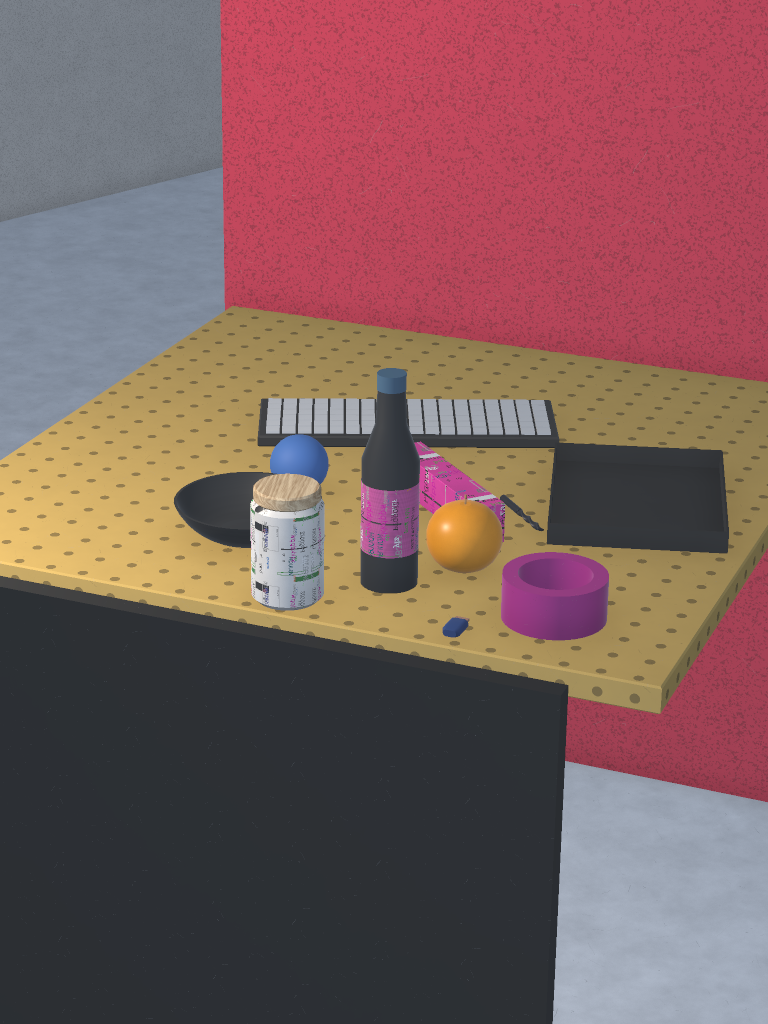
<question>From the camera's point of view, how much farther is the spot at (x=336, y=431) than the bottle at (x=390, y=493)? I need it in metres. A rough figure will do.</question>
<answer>0.4m.</answer>
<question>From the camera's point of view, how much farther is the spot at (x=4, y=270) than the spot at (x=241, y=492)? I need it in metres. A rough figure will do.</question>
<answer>2.8m.</answer>
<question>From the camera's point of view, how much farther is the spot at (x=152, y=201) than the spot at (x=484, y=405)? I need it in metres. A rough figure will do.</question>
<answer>3.1m.</answer>
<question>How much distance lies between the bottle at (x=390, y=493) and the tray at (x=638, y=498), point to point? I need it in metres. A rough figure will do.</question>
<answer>0.4m.</answer>
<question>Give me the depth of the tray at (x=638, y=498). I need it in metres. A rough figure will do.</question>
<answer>2.7m.</answer>
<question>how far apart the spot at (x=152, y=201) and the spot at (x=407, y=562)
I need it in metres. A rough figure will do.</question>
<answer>3.7m.</answer>
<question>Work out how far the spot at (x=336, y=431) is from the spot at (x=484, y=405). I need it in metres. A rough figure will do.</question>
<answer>0.2m.</answer>
